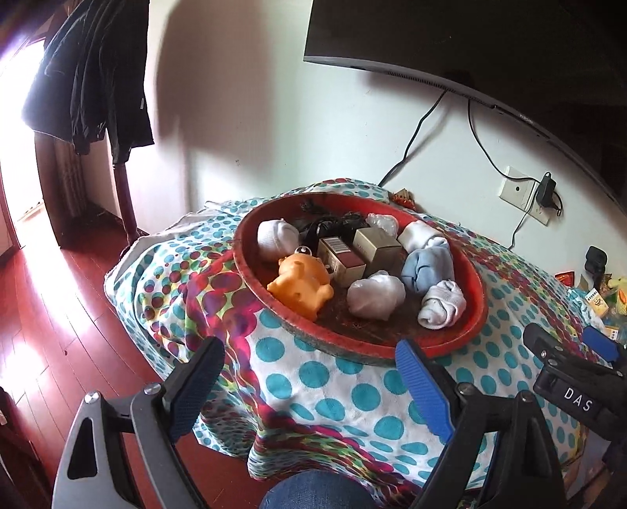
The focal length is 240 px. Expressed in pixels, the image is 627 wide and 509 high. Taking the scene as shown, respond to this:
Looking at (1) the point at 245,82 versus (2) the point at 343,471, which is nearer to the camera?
(2) the point at 343,471

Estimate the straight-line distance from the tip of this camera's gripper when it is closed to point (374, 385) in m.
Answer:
0.098

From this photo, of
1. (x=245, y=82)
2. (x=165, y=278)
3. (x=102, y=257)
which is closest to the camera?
(x=165, y=278)

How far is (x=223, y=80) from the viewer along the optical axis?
558mm

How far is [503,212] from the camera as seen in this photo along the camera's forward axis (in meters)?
0.446

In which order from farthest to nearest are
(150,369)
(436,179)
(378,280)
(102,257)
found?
(102,257)
(150,369)
(436,179)
(378,280)

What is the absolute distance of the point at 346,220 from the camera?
1.087ft

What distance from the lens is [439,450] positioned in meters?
0.137

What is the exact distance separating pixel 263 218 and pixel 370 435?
0.300 metres

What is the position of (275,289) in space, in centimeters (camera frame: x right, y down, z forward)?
(-2.8, 1.6, 19.9)

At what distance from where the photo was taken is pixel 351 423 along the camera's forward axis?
16.3cm

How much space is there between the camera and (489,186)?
0.437 metres

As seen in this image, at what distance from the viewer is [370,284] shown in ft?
0.728

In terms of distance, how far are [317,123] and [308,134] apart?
0.041 metres

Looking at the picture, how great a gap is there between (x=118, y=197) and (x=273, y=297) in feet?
3.254

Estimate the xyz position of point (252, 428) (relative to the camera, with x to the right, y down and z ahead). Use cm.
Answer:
(-11.6, 32.7, 41.2)

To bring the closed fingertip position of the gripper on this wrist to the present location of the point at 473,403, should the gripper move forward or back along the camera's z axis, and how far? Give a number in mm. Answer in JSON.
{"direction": "back", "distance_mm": 73}

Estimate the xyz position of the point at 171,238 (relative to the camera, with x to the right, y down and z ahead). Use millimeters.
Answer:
(-360, -84, 553)

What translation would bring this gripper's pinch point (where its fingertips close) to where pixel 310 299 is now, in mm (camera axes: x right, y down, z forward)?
(2, -11, 69)

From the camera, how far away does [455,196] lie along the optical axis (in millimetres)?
494

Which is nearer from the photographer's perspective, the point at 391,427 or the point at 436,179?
the point at 391,427

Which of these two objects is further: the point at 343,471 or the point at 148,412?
the point at 343,471

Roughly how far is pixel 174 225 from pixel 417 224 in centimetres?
62.8

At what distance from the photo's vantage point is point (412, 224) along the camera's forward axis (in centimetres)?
35.4

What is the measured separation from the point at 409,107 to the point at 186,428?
0.633 meters

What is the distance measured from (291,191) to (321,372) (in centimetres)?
56.7

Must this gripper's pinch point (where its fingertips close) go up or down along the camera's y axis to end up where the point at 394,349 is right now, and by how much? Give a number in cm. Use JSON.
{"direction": "down", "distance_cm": 2.4}
